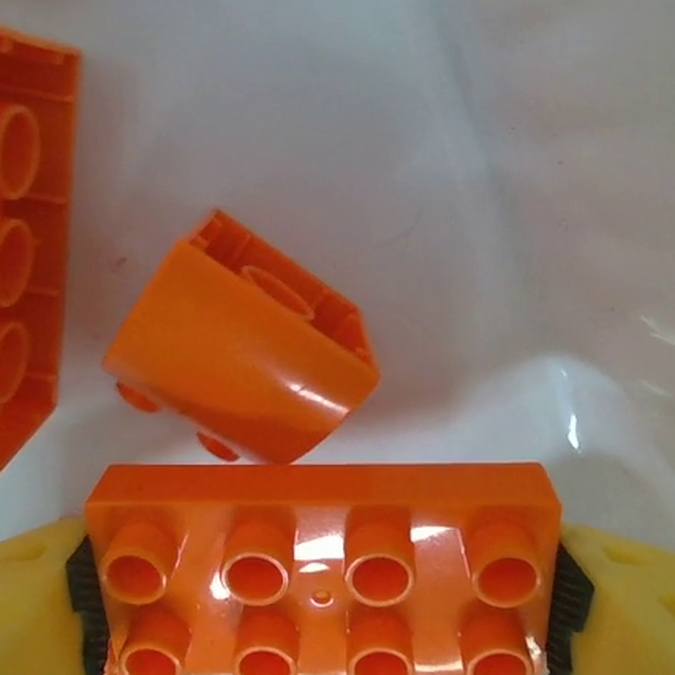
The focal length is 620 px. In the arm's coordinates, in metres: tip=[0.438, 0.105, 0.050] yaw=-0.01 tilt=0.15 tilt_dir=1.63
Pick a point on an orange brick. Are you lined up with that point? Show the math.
Orange brick: pixel (321, 577)
Where the gripper would land: (329, 552)
Gap right in the picture ≈ -0.001 m
Gap up in the picture ≈ 0.005 m, after correcting for the viewing angle (in raw pixels, the point is below the landing spot)
Picture right, in the arm's axes = (cos(yaw), sin(yaw)) = (cos(-0.01), sin(-0.01)) = (1.000, -0.010)
Picture up, in the arm's axes = (-sin(yaw), cos(yaw)) = (0.010, 1.000)
Move = gap right × picture right + gap up × picture up = -0.001 × (1.000, -0.010) + 0.005 × (0.010, 1.000) = (-0.001, 0.005) m
Target = tip + move = (0.438, 0.105) + (-0.001, 0.005) = (0.437, 0.110) m
Distance to move = √((-0.001)² + 0.005²) = 0.005 m
Lined up (within 0.02 m)? 0.005 < 0.02, so yes
